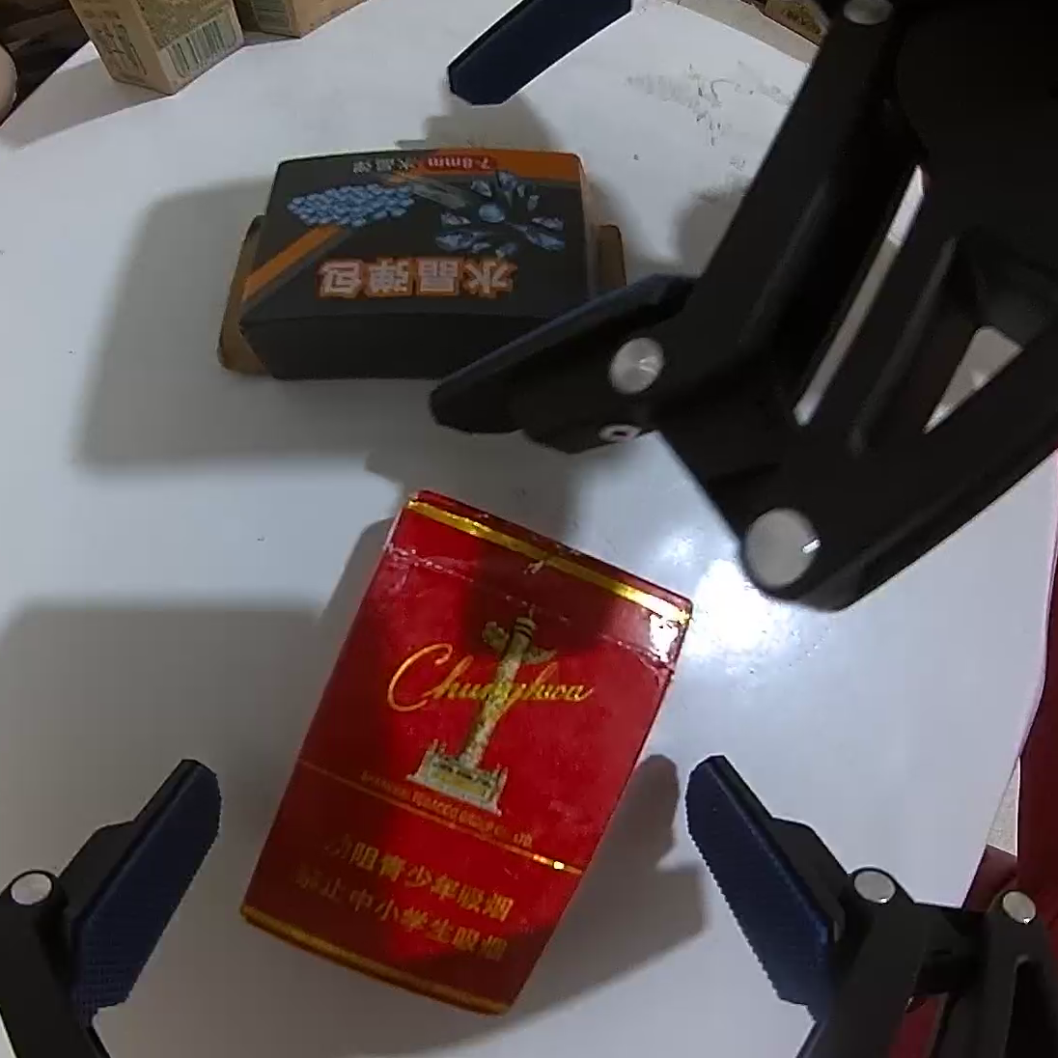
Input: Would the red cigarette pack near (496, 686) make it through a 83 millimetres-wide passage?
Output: Yes.
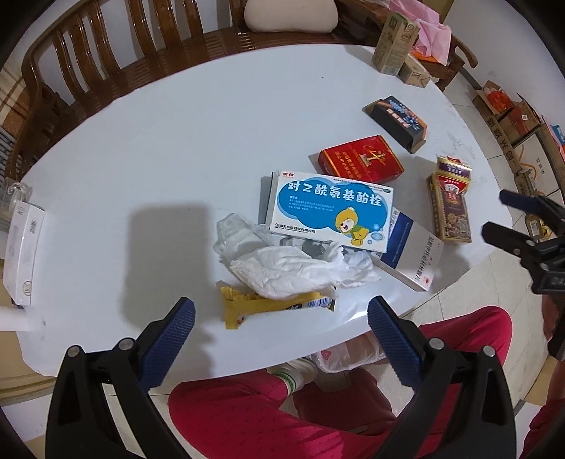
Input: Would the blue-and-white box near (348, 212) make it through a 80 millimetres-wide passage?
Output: Yes.
